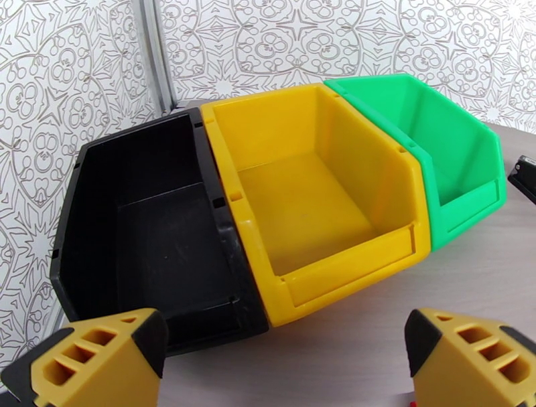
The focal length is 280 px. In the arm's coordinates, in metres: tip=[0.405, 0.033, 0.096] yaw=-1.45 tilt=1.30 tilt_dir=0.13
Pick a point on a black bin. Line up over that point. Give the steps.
Black bin: pixel (147, 235)
Where the gripper would land: (280, 380)
Error right in the image ≈ -0.120 m
Error up in the image ≈ 0.118 m
Image right, in the arm's axes = (cos(yaw), sin(yaw)) = (cos(-1.45), sin(-1.45)) = (0.121, -0.993)
Image up, in the arm's axes = (-sin(yaw), cos(yaw)) = (0.993, 0.121)
Move = error right * image right + error up * image up = -0.120 * (0.121, -0.993) + 0.118 * (0.993, 0.121) = (0.103, 0.133) m
New position = tip + move = (0.405, 0.033) + (0.103, 0.133) = (0.508, 0.166) m
Distance to move = sqrt(0.103^2 + 0.133^2) = 0.168 m
Lined up before moving (within 0.02 m)? 0.168 >= 0.02, so no
